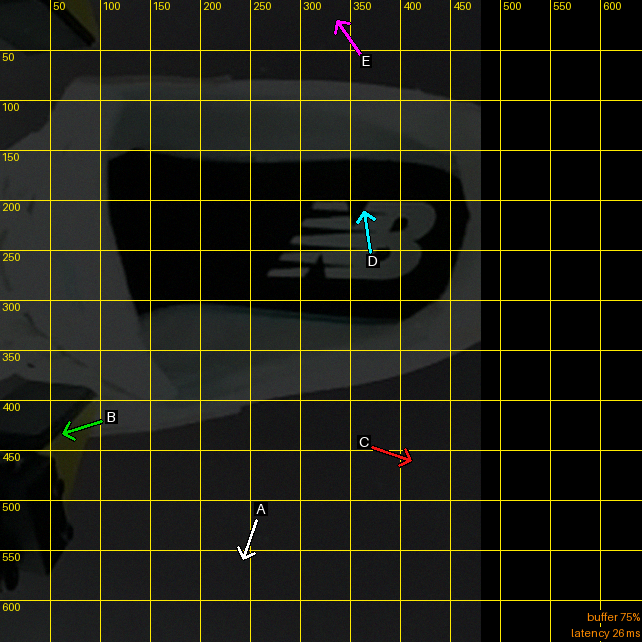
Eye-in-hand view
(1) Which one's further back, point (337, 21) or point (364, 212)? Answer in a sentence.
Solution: Ranking point (337, 21) and point (364, 212) by depth, the farther comes out as point (337, 21).
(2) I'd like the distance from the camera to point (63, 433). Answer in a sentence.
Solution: Point (63, 433) appears at a camera distance of 3.6 inches.
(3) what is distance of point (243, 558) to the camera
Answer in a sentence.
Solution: Point (243, 558) lies at roughly 9.4 inches from the camera.
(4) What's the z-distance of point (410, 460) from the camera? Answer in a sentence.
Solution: In this image, the depth of point (410, 460) is roughly 8.1 inches.
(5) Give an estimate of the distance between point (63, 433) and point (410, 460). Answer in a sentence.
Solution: The estimated distance from point (410, 460) to point (63, 433) is 6.5 inches.
